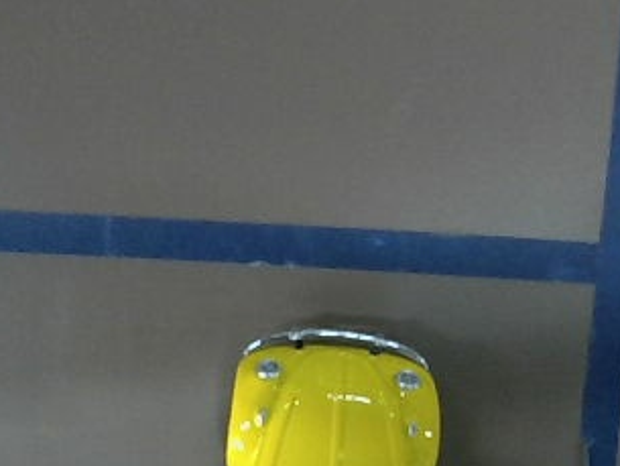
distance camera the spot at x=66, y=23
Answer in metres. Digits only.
0.216
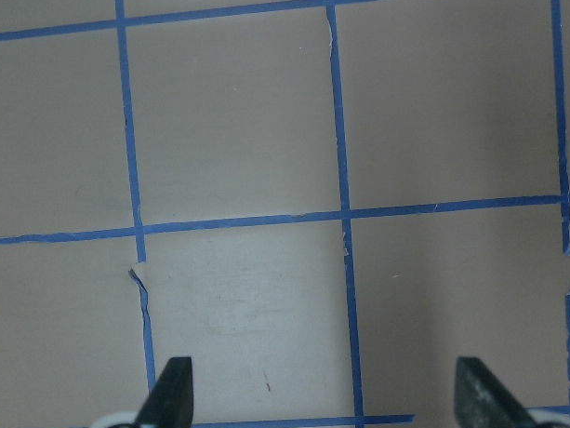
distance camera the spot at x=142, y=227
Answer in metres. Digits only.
0.503
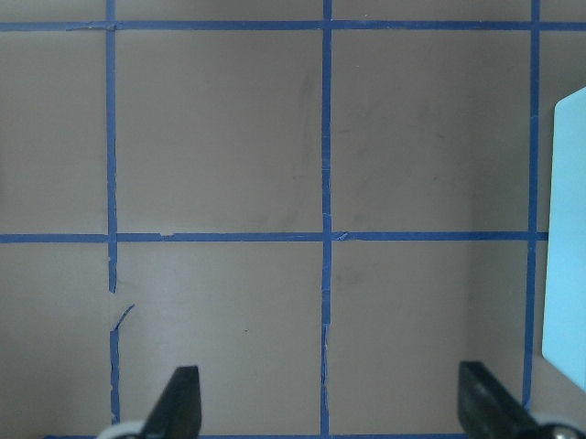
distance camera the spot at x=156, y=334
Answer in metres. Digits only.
0.491
